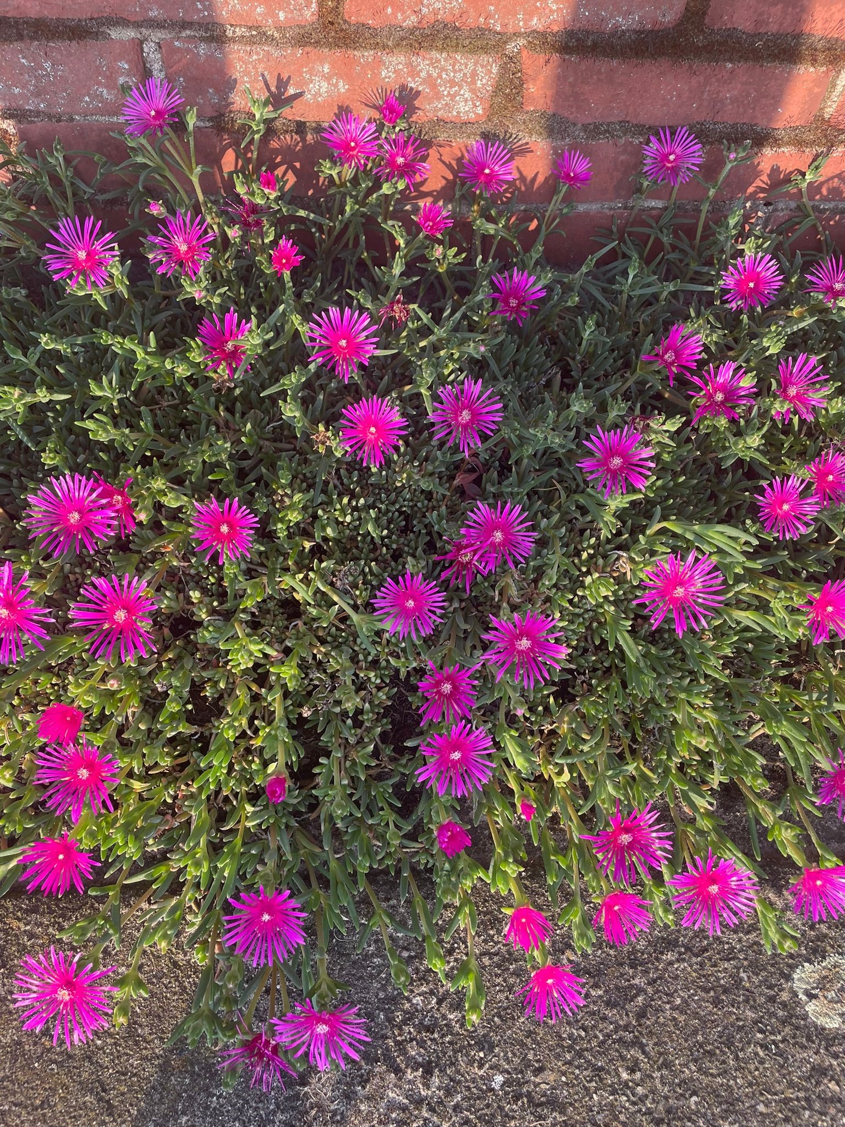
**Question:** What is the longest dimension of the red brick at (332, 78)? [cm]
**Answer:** 19.2 cm

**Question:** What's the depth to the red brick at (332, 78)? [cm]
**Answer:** 51.7 cm

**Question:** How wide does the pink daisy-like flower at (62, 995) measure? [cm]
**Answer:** 4.4 cm

